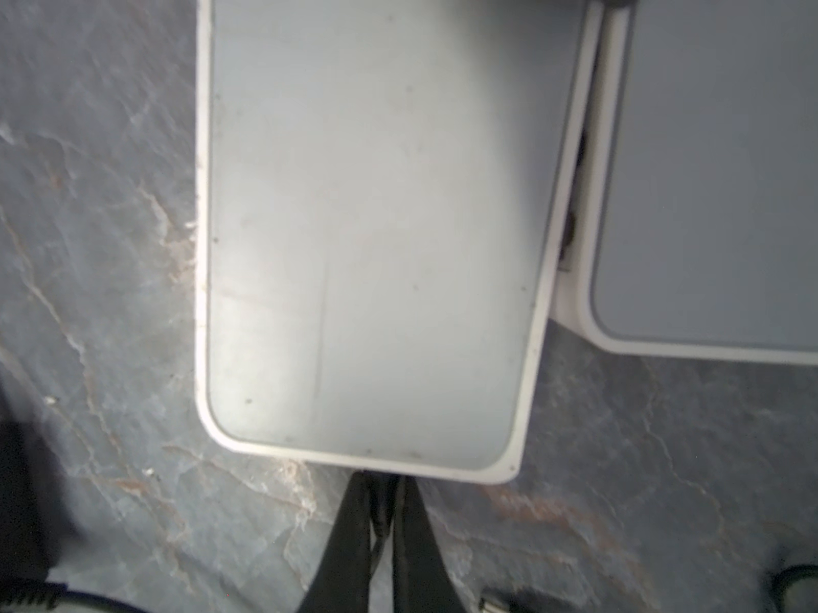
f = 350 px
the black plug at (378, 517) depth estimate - 2.9 in.
